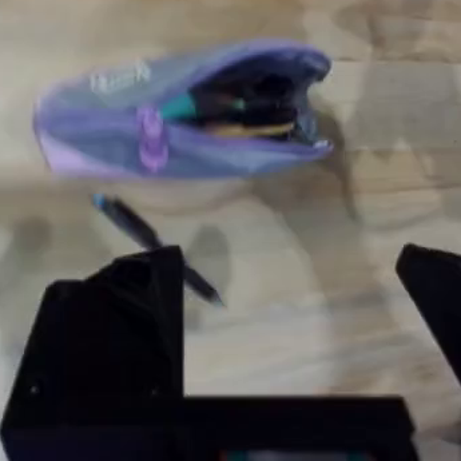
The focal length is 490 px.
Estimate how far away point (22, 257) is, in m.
0.372
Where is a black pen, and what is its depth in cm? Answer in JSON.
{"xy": [111, 206], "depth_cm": 38.9}
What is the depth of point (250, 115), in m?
0.404
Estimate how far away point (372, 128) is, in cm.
49.4
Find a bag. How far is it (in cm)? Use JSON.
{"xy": [106, 135], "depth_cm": 32.0}
